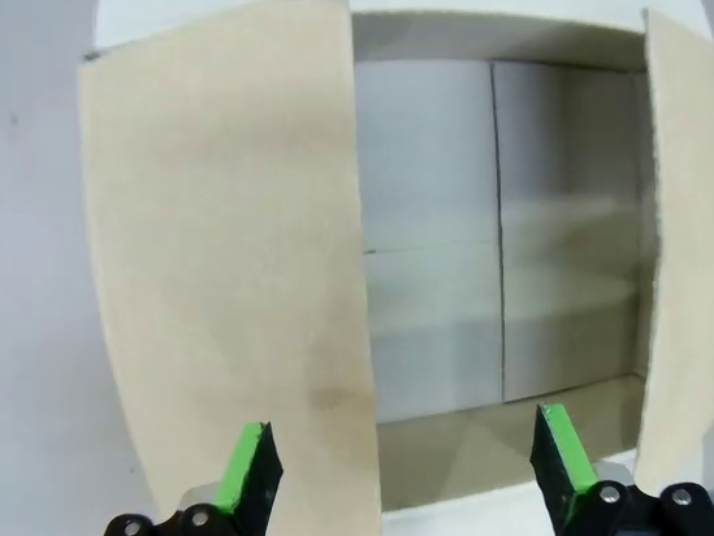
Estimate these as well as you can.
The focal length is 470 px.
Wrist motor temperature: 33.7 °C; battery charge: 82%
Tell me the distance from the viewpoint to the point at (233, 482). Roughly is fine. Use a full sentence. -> The scene depth at the point at (233, 482) is 11 centimeters.
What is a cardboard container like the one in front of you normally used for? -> It is normally used for storing, packing or shipping things.
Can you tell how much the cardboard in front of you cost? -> No, I can't tell its price from the photo.
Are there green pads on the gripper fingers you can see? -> Yes, there are.
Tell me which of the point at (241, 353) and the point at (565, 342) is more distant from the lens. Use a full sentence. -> Depth comparison of the point at (241, 353) and the point at (565, 342): the farther is the point at (565, 342).
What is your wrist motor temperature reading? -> 33.7 °C
